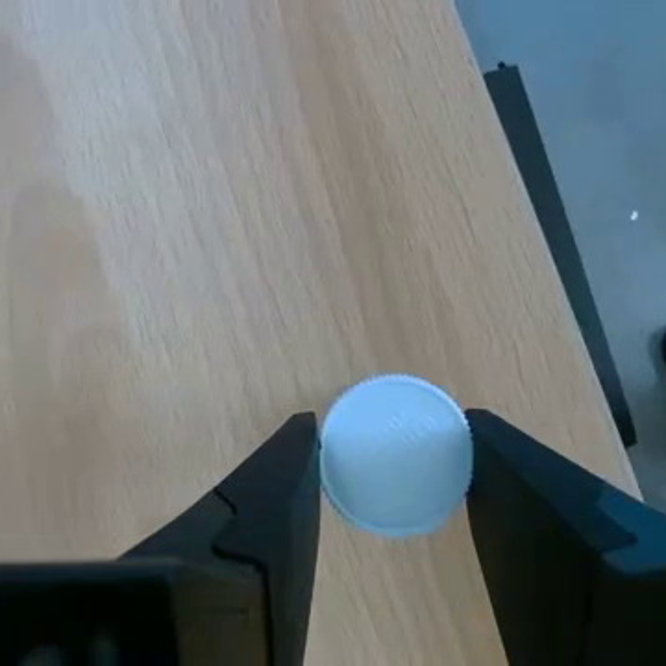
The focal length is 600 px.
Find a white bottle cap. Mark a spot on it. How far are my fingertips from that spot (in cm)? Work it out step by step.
Where the fingertips would meet: at (398, 435), depth ~ 10.9 cm
White bottle cap: at (394, 435), depth ~ 9.9 cm
Forward = object depth - fingertip depth = 9.9 - 10.9 = -1.0 cm
Right of the fingertips ~ -0.2 cm
Down from the fingertips ~ -0.2 cm
Straight-line distance = sqrt(forward**2 + right**2 + down**2) = sqrt((-1.0)**2 + (-0.2)**2 + (-0.2)**2) = 1.0 cm
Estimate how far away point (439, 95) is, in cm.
15.9
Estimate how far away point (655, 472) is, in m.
1.129
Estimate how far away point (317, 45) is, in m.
0.158
